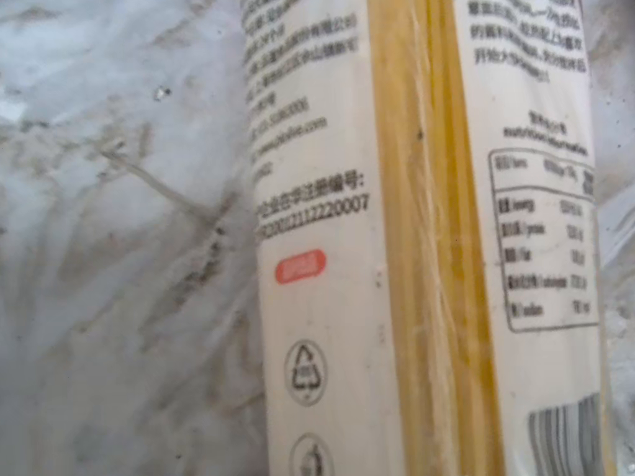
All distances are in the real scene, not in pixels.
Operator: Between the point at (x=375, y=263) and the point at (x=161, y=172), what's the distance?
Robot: Roughly 7.3cm.
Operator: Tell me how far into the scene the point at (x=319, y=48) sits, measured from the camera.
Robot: Roughly 8.3cm.
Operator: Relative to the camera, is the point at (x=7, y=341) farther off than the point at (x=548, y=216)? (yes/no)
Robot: Yes.
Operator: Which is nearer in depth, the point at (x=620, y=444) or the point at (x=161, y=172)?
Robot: The point at (x=620, y=444).
